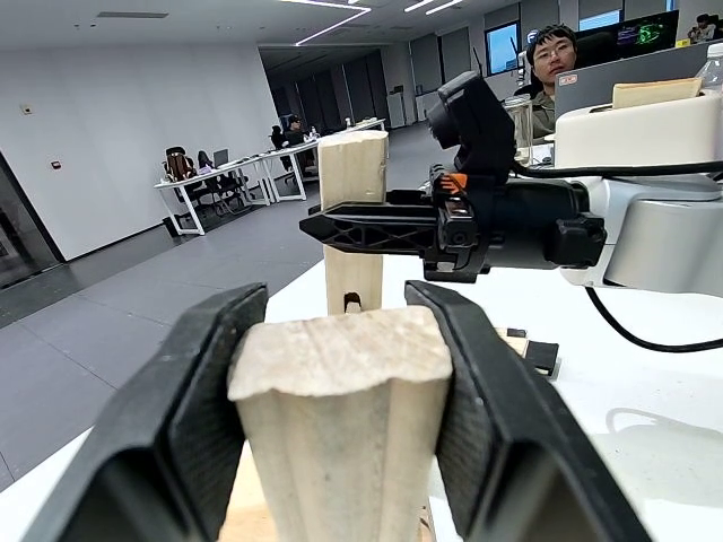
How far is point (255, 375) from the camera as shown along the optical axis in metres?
0.063

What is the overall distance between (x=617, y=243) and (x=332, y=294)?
0.521 ft

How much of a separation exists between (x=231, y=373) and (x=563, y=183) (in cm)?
19.0

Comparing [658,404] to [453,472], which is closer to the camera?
[453,472]

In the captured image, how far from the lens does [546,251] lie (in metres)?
0.184

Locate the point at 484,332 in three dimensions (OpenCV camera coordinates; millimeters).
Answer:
(23, 9, 64)

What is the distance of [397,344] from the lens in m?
0.066

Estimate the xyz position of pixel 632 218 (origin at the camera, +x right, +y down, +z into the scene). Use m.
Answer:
(0.140, -0.034, 0.174)

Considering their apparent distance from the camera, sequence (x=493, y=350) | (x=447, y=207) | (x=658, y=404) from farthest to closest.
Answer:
(x=658, y=404) > (x=447, y=207) > (x=493, y=350)

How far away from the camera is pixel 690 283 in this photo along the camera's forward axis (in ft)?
0.567

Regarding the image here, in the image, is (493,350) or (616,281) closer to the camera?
(493,350)

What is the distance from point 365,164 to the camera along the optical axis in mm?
183

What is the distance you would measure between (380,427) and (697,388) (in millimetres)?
338

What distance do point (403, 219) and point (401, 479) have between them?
0.441 feet

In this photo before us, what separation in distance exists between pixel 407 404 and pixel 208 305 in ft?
0.146

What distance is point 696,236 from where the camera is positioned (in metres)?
0.163

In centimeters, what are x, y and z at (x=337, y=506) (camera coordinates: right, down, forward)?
(-0.4, 4.6, 7.1)

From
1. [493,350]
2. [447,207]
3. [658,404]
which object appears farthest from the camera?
[658,404]

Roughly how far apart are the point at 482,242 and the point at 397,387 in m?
0.140

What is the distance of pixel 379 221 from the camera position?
18.1 cm

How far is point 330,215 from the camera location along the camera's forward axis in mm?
185

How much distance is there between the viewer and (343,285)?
8.14 inches

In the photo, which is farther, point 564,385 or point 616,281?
point 564,385
